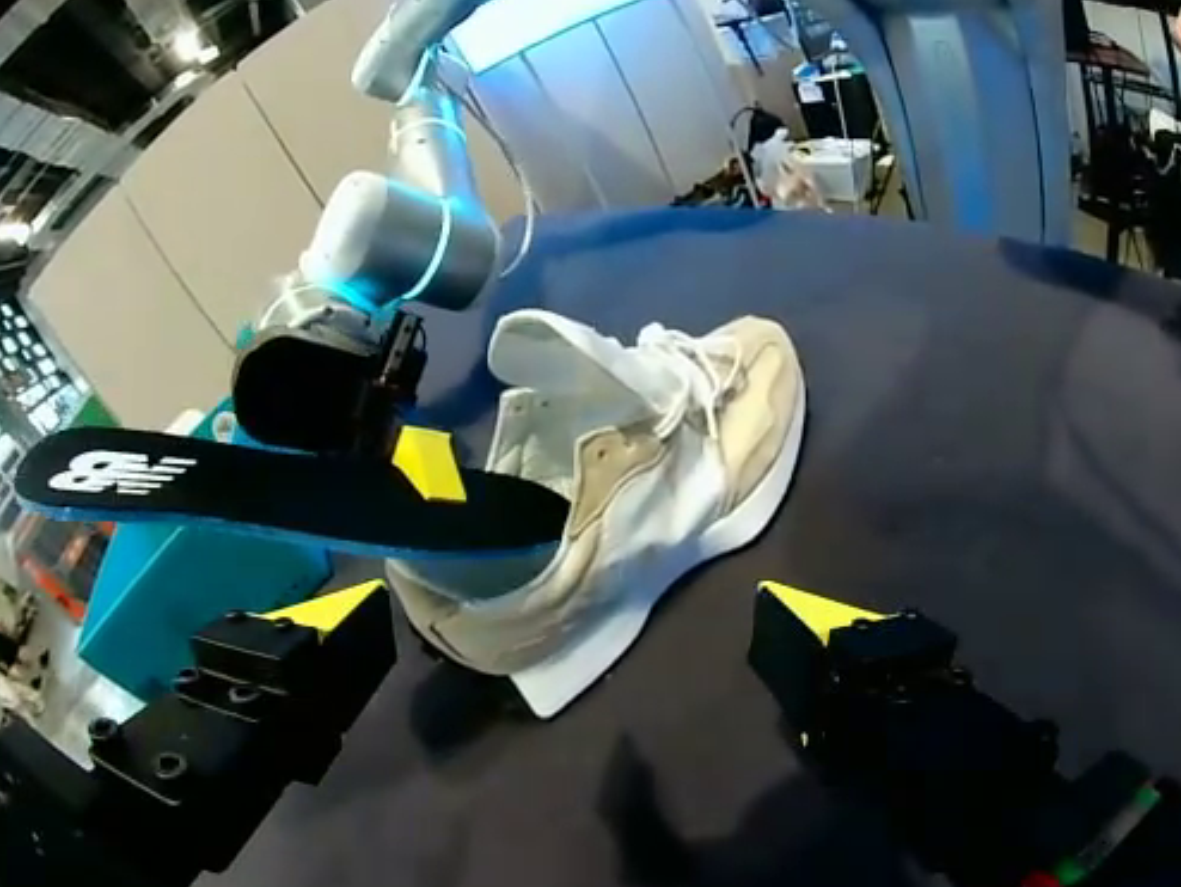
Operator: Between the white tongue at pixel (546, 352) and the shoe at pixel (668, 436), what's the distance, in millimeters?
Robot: My estimate is 70 mm.
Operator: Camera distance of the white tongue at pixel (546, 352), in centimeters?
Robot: Roughly 23.8 cm.
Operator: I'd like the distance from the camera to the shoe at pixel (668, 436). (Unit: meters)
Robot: About 0.237 m from the camera.
